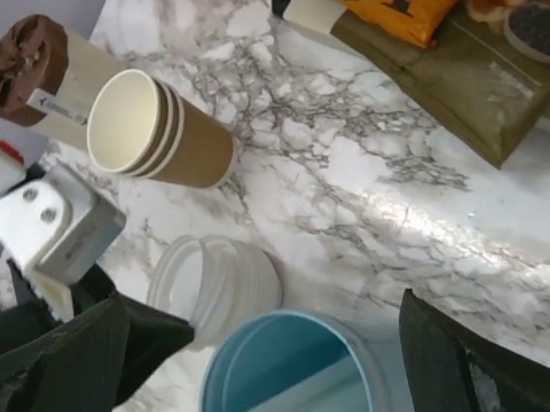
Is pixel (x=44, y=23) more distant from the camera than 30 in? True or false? false
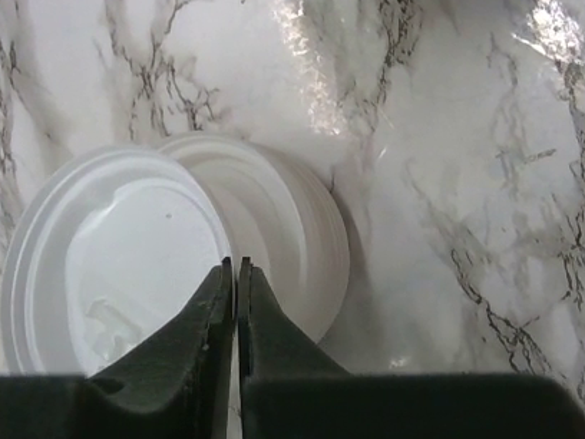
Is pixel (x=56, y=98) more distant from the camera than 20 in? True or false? false
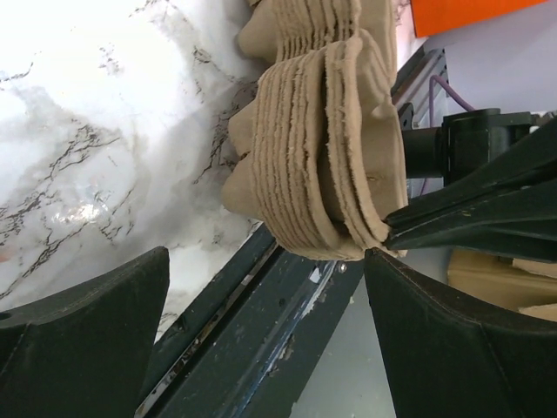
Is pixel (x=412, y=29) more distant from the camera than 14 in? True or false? true
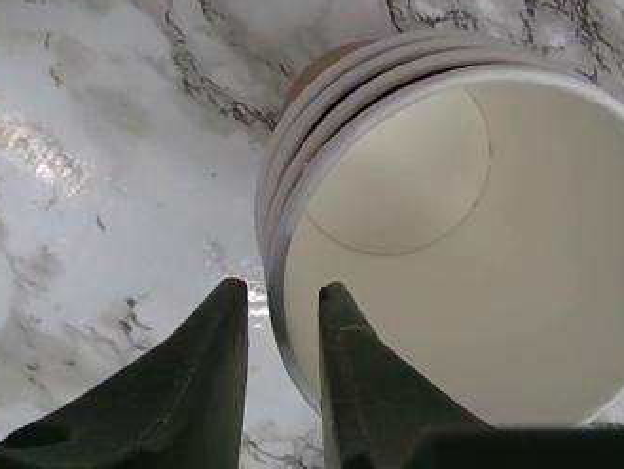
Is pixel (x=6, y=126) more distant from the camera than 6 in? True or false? true
